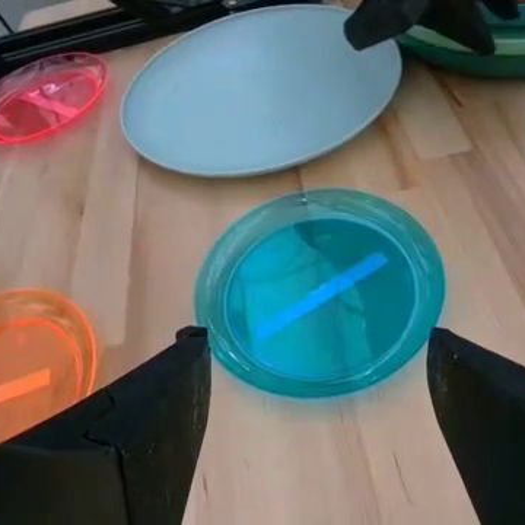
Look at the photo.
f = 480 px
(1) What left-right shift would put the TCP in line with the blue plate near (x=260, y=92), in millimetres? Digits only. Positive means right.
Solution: -32
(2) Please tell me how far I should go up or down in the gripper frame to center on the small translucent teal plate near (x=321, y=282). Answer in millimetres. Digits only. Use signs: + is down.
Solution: 64
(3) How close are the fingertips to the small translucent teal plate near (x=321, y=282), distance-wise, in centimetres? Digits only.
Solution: 20.2
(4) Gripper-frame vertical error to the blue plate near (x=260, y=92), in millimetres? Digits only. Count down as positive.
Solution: -52
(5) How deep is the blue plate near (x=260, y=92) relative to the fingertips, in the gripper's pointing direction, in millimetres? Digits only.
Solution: 378
